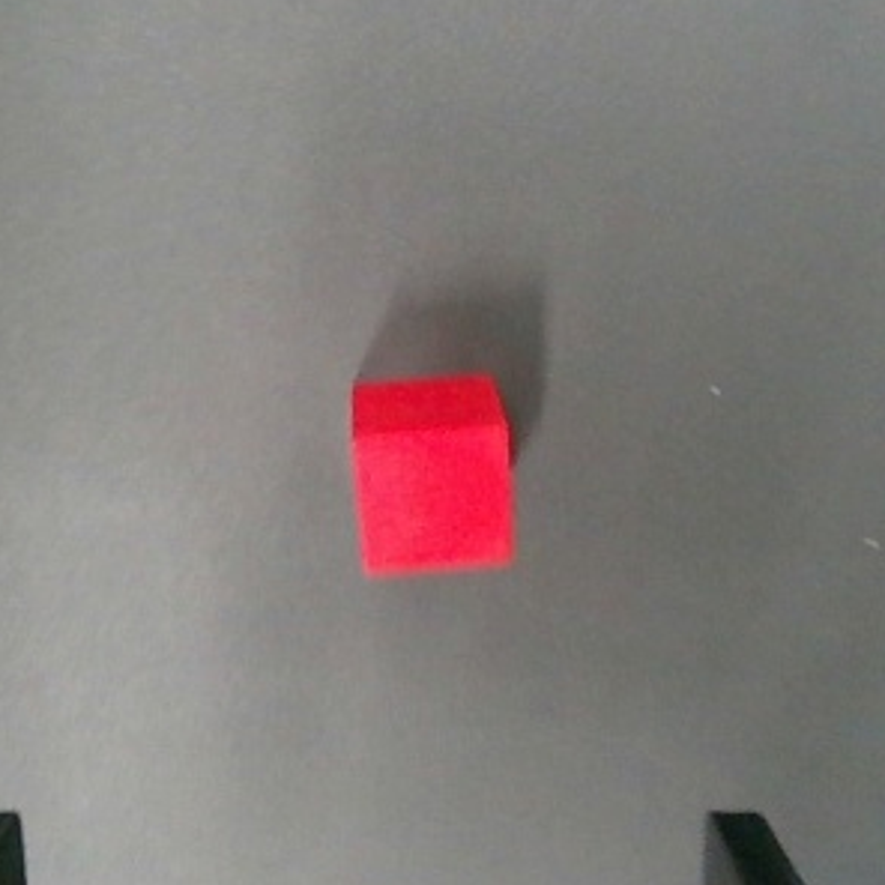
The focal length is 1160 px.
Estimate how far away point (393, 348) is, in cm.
28.4
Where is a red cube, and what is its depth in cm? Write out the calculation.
Position in the image: (432, 458)
Edges: (358, 480), (510, 468)
Apparent size = sqrt((510 - 358)^2 + (480 - 468)^2) = 152 px
Actual size: about 3.3 cm
Depth = focal length * actual size / apparent size = 1160 * 3.3 / 152 = 25.2 cm
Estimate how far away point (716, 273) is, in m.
0.280
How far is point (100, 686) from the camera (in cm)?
31.8
